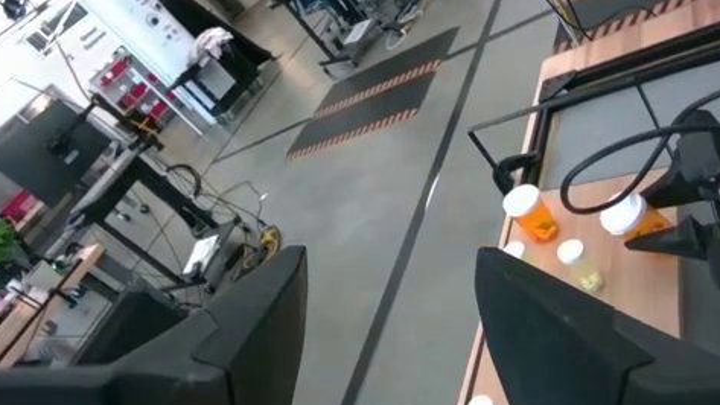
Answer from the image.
how far the surface at <334, 17> from the surface at <503, 402>
Tell me briefly.
approx 4.54 metres

Compare the depth of the surface at <334, 17> and the surface at <503, 402>; which is closer to the camera? Tell me briefly.
The surface at <503, 402> is in front.

Who is nearer to the camera, the surface at <402, 372> or the surface at <690, 151>? Tell me briefly.
Closer: the surface at <690, 151>

